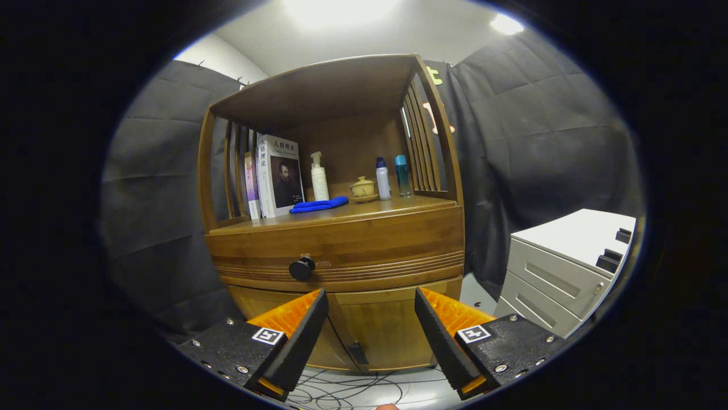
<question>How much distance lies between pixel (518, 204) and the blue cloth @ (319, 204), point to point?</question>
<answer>102.7 cm.</answer>
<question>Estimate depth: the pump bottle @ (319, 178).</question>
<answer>55.9 cm.</answer>
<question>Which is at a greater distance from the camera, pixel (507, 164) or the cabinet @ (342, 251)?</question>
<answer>Pixel (507, 164).</answer>
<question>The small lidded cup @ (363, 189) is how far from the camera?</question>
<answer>52.9 cm.</answer>
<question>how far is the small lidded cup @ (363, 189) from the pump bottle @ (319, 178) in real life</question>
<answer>15.0 cm.</answer>
